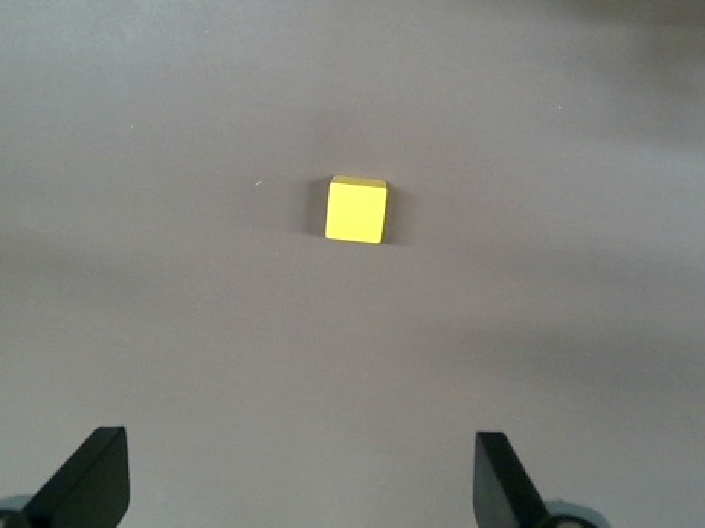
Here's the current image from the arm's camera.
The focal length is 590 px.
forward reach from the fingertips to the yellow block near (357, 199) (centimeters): 35.6
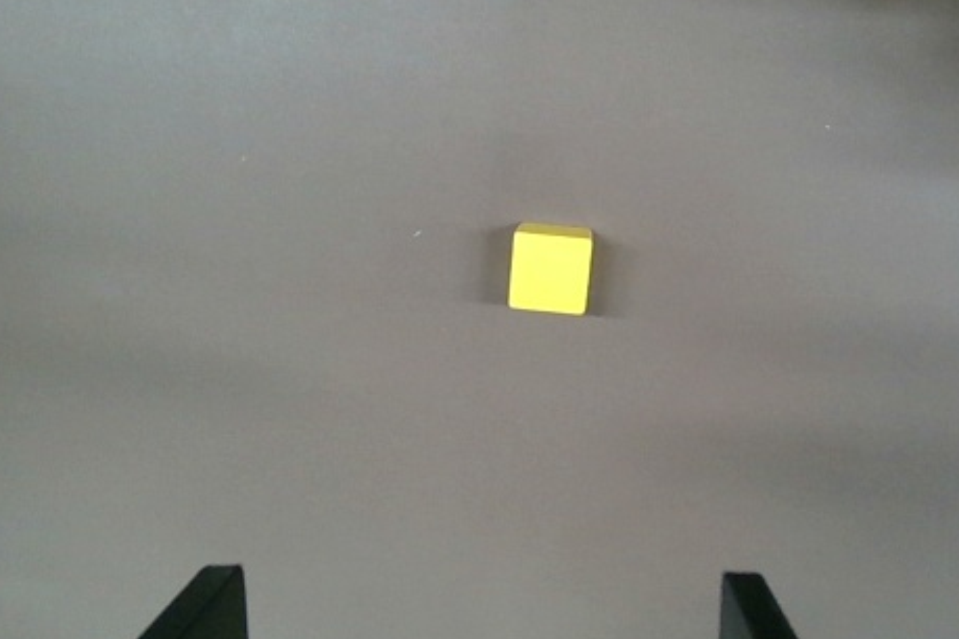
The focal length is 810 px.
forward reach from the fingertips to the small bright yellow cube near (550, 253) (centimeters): 35.6
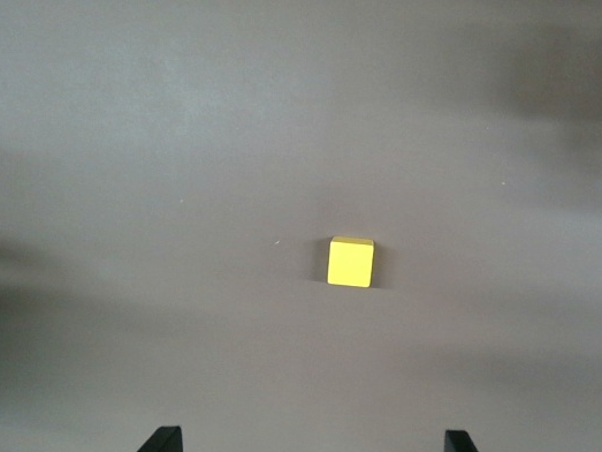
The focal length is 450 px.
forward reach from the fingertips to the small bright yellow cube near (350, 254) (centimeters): 35.6
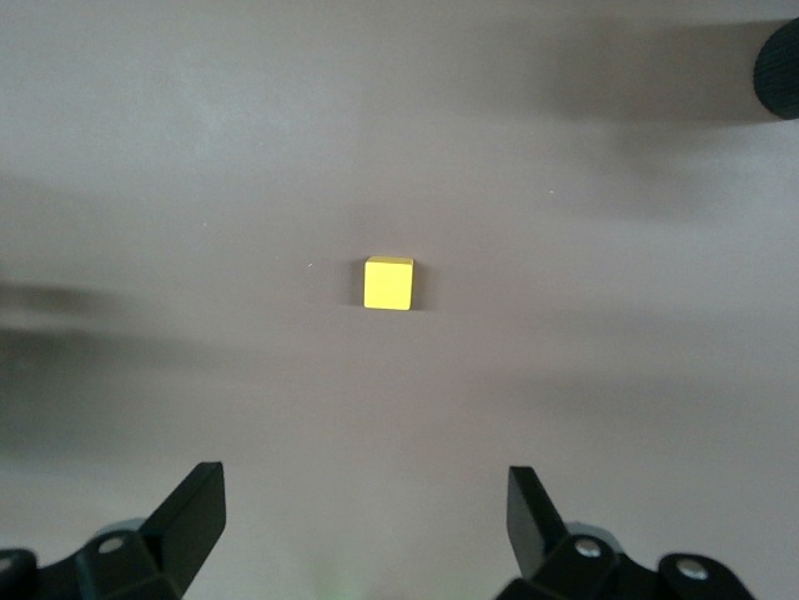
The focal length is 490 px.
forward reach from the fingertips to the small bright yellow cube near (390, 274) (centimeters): 35.7
